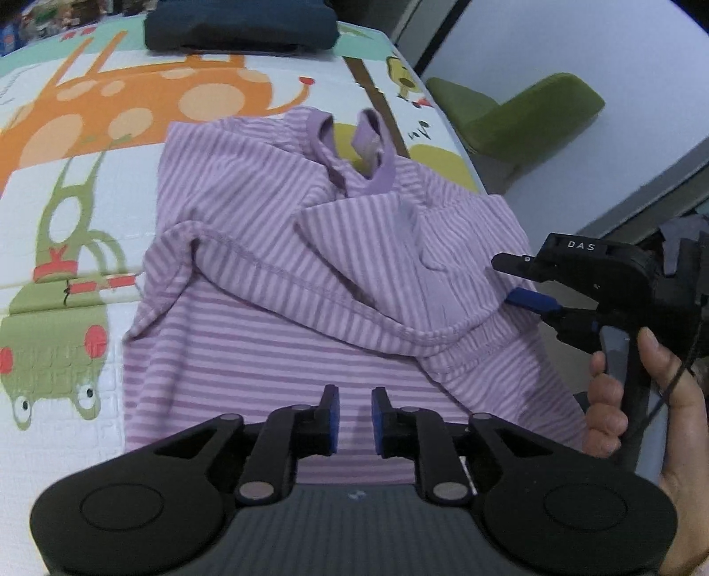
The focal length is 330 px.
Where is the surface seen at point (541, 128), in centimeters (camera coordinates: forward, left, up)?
(92.7, -67.5, 66.7)

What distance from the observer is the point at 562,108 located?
0.800m

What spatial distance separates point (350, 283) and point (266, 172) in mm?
112

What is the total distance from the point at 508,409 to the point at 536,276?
0.116m

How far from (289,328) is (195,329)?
59mm

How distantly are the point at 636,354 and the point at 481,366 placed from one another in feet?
0.410

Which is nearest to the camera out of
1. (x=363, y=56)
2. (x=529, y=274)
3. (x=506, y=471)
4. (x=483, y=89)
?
(x=506, y=471)

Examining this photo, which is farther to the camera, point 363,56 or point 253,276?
point 363,56

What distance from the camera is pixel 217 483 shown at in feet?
0.211

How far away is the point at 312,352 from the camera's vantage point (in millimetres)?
205

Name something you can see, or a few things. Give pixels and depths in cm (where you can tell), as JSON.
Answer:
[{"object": "cartoon-print bench", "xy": [66, 221]}, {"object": "striped purple shirt", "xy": [309, 265], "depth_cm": 21.6}]

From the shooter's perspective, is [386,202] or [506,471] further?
[386,202]

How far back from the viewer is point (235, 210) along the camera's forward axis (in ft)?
0.681

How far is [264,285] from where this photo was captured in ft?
0.642

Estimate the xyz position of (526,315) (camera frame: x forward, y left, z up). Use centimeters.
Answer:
(29.3, -16.6, -0.4)

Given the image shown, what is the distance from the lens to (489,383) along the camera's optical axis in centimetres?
24.6

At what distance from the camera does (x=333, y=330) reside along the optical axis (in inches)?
8.27

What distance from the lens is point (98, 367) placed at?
0.159m
